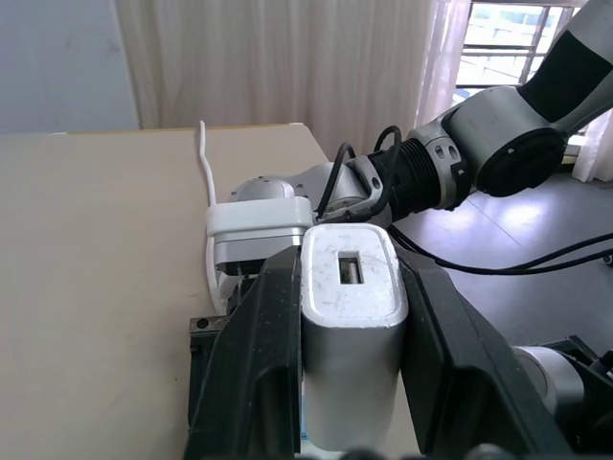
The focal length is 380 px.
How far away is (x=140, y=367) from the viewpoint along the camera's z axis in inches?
9.42

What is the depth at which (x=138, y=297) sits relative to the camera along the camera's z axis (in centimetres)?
29.2

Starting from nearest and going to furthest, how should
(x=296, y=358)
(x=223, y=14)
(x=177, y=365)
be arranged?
(x=296, y=358)
(x=177, y=365)
(x=223, y=14)

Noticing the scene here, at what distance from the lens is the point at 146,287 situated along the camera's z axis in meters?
0.303

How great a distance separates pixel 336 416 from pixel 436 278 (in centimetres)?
4.0

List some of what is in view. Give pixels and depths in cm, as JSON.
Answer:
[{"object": "charger", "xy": [350, 326], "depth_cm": 7.0}]

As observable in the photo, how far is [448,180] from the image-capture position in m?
0.264

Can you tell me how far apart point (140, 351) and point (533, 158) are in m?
0.294

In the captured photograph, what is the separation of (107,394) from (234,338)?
8.13 inches

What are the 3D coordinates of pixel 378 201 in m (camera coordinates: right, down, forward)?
(0.049, -0.020, 0.257)

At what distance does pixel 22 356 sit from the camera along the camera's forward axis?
24.2cm

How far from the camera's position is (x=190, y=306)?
287 mm

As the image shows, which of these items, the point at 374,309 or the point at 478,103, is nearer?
the point at 374,309

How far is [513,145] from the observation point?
24.8cm

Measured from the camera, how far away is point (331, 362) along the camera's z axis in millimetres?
76

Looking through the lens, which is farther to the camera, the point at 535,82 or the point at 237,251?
the point at 535,82

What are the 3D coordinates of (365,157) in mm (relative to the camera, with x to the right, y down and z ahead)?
(42, -54, 274)

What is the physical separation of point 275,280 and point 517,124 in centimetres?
24.1
